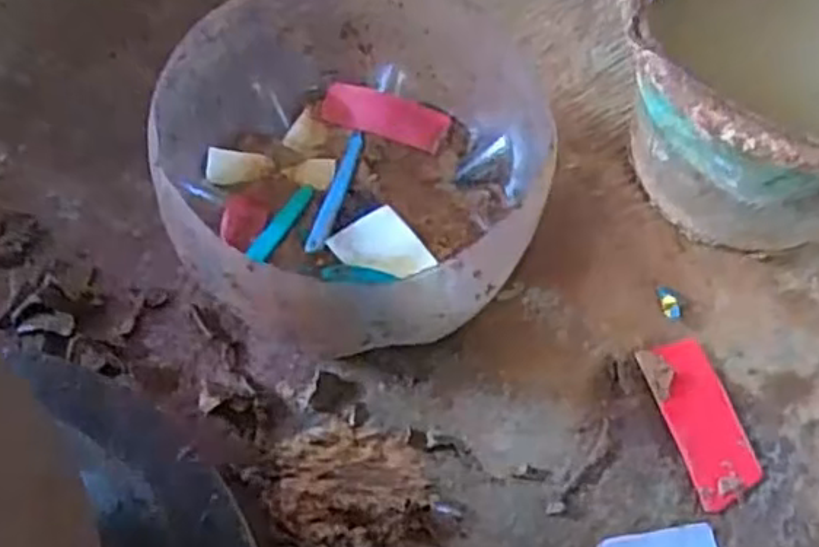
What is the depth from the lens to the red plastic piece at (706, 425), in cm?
56.0
